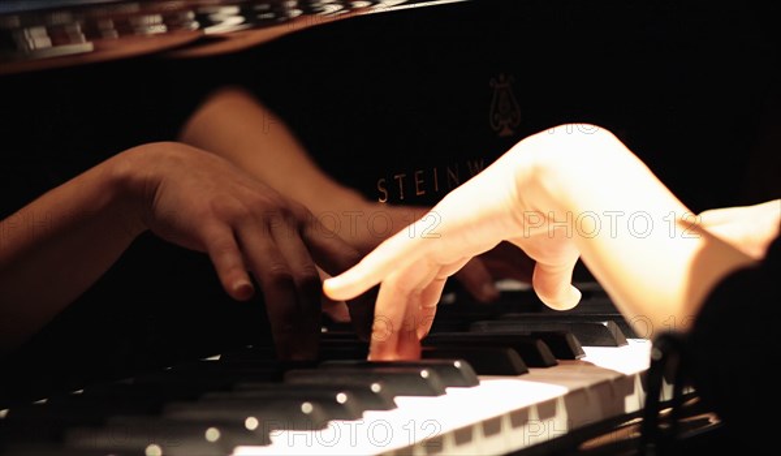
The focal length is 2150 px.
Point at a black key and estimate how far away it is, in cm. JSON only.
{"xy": [254, 413], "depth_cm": 100.6}
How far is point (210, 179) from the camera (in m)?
1.105
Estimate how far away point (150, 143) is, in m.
1.089
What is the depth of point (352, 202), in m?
1.181
